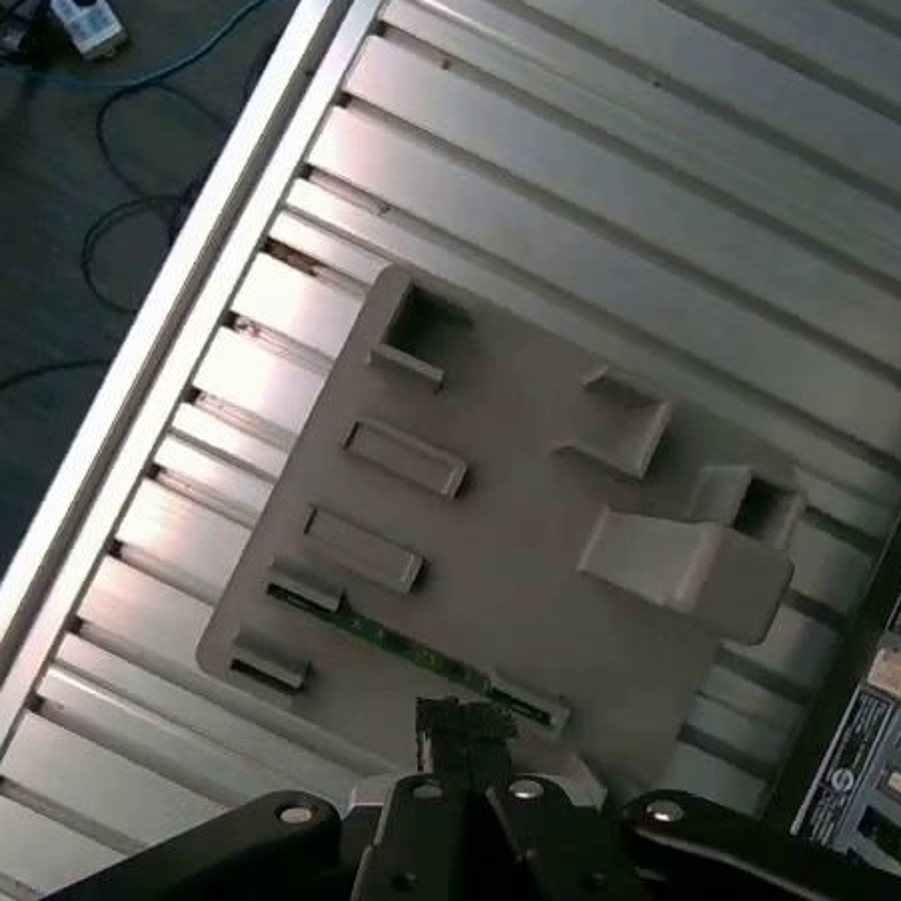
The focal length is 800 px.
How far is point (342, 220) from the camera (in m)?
0.38
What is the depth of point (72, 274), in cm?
119.9
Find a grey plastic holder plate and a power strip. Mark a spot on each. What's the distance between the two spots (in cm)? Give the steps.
Grey plastic holder plate: pixel (466, 452), depth ≈ 36.6 cm
Power strip: pixel (92, 26), depth ≈ 119.4 cm
Offset across the image ≈ 81.0 cm
Depth offset = 119.4 - 36.6 = 82.8 cm
Straight-line distance = √(offset across the image² + depth offset²) = √(81.0² + 82.8²) = 115.8 cm
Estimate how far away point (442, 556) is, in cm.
36.3
